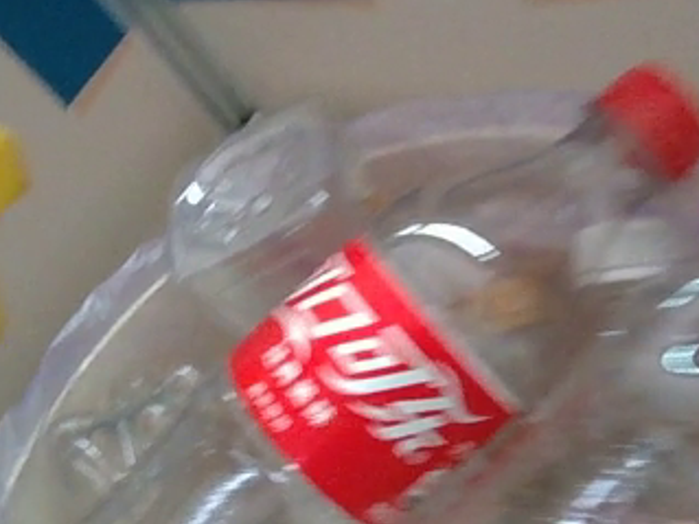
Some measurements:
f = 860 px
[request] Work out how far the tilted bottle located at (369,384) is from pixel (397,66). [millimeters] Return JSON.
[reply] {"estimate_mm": 589}
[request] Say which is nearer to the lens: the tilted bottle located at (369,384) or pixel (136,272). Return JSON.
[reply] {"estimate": "tilted bottle located at (369,384)"}
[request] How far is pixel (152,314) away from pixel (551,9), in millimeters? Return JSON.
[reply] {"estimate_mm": 416}
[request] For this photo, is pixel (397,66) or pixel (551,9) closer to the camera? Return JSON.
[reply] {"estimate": "pixel (551,9)"}
